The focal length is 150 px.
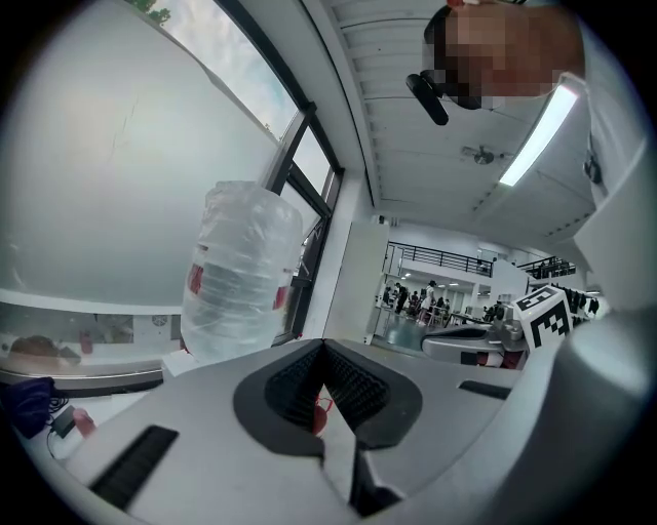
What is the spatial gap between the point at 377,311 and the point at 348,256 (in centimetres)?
106.7

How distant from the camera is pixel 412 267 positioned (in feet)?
23.272

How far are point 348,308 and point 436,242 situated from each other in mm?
7477

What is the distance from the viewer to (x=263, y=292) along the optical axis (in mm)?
294

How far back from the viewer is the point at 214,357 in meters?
0.247

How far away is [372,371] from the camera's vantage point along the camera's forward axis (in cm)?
6.6

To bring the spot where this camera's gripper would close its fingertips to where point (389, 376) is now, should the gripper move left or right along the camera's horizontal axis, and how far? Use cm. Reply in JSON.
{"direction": "right", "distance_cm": 2.1}

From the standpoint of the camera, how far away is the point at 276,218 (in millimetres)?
306

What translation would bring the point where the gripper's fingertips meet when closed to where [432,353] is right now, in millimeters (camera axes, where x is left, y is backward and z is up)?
(-122, -43, -59)

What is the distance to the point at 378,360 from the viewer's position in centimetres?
7.5

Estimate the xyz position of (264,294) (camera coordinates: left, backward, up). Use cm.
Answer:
(12.7, -29.6, -6.6)

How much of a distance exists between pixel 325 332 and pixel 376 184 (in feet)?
7.247

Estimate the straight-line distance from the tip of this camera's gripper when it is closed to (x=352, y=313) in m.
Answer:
1.482

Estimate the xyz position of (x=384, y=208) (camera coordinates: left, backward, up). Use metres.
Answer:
(-1.117, -2.843, 1.058)

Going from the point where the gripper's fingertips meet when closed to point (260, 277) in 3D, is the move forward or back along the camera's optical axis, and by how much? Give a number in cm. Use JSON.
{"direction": "forward", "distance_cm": 17.4}

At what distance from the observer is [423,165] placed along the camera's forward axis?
5.566ft

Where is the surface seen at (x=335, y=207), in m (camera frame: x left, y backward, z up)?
(-0.092, -1.787, 0.657)

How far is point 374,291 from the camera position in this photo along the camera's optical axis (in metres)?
1.472

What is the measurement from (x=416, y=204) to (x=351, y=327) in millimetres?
2603

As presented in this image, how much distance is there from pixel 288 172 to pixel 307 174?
0.469m

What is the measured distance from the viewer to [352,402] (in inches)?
2.86

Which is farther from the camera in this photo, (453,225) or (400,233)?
(400,233)

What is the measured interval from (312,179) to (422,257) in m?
7.455

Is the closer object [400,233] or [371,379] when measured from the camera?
[371,379]

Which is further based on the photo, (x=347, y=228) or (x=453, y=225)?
(x=453, y=225)

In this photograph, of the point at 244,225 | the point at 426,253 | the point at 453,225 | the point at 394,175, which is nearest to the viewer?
the point at 244,225

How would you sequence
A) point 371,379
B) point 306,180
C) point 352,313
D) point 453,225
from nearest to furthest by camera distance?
point 371,379, point 306,180, point 352,313, point 453,225
